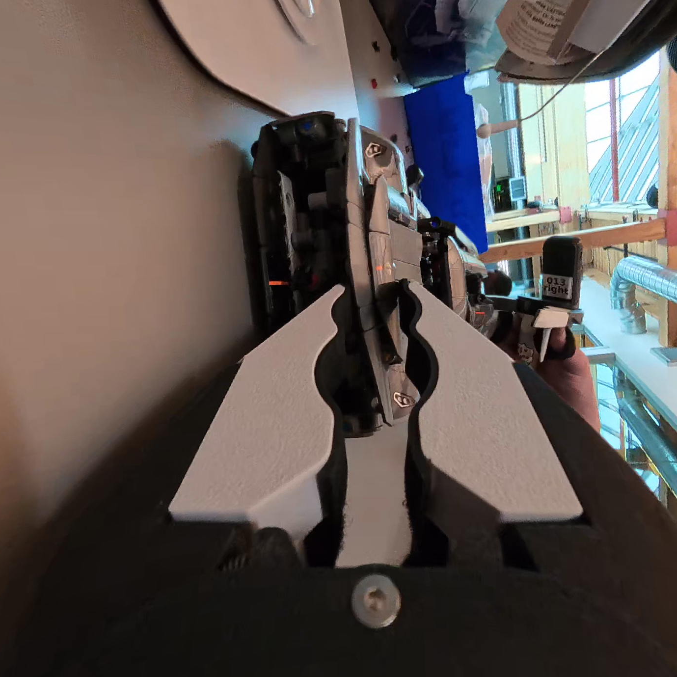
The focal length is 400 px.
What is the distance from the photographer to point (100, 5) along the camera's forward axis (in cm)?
10.0

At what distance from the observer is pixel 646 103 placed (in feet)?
14.301

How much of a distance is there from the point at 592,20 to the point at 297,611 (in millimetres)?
304

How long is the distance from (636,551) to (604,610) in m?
0.014

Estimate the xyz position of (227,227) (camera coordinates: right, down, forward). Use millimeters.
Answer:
(-37, -38, 138)

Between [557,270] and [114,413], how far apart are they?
51.2 centimetres

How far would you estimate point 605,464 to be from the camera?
6.6cm

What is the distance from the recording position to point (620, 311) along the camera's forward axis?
4403 mm

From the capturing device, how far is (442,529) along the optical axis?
0.075 m

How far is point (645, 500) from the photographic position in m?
0.061

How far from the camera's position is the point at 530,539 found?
0.058 meters

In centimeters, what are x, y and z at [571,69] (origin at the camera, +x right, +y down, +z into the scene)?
(18.8, -21.5, 29.2)

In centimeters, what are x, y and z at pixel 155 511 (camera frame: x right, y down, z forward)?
(-2.8, 2.7, 6.8)

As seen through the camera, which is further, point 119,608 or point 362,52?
point 362,52

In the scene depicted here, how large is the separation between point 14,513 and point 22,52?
8.6cm

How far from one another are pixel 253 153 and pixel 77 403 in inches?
4.12

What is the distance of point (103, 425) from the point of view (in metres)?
0.090

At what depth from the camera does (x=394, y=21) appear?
488 millimetres

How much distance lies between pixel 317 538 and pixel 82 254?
0.134 metres
